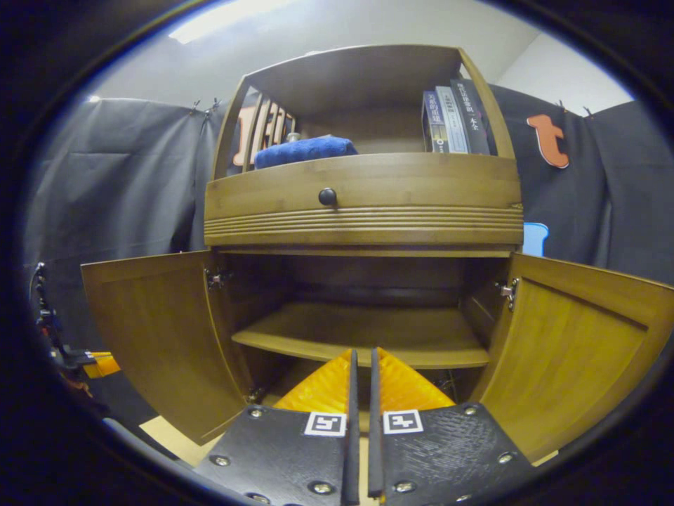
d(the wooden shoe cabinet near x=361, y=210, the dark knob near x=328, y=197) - 47 mm
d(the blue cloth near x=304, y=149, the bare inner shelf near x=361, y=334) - 431 mm
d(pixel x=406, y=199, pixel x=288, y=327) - 413 mm
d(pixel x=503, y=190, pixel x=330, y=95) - 601 mm
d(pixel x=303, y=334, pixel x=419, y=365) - 258 mm
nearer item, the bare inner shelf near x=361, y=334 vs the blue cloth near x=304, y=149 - the blue cloth
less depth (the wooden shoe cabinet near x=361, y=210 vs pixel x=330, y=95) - the wooden shoe cabinet near x=361, y=210
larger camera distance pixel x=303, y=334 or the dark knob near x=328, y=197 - pixel x=303, y=334
